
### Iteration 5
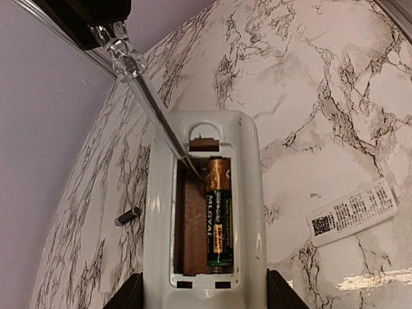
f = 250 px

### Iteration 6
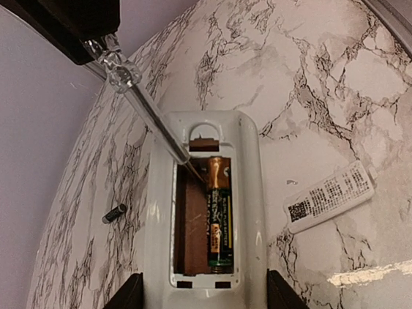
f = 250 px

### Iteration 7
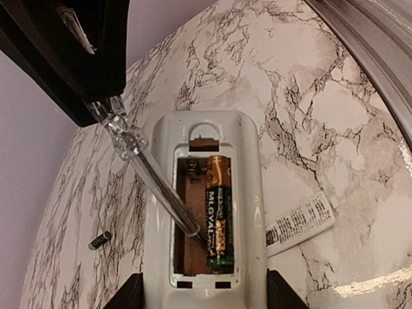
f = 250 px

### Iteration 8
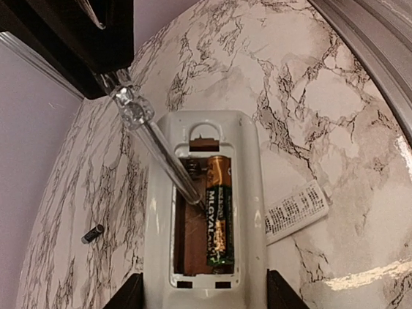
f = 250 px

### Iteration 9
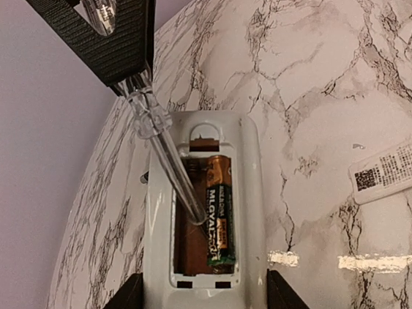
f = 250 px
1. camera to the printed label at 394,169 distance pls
10.1cm
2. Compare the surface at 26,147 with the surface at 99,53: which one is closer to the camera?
the surface at 99,53
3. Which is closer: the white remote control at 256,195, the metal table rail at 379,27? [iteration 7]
the white remote control
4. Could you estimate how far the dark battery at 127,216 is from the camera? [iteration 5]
27.5cm
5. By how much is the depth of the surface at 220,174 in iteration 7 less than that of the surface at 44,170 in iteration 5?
46.1cm
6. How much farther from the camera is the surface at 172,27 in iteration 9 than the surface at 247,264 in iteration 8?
49.0cm
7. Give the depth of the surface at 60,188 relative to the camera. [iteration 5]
58.0cm
